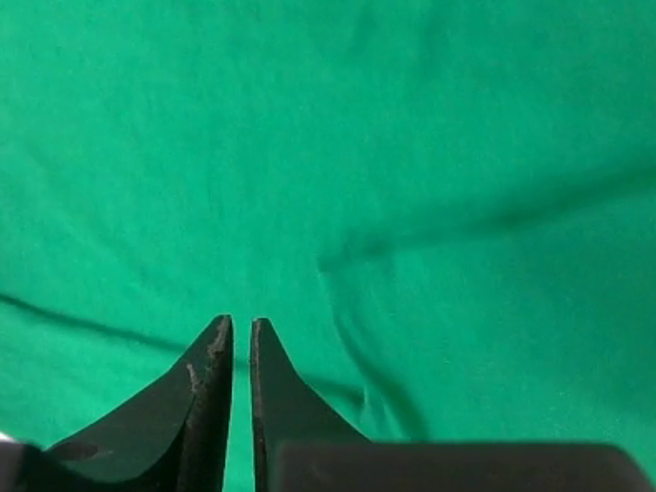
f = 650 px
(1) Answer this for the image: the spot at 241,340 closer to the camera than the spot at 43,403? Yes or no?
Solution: yes
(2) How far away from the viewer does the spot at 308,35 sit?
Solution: 21.8cm
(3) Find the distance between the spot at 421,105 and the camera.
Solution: 20.9cm
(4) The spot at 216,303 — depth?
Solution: 28.2cm
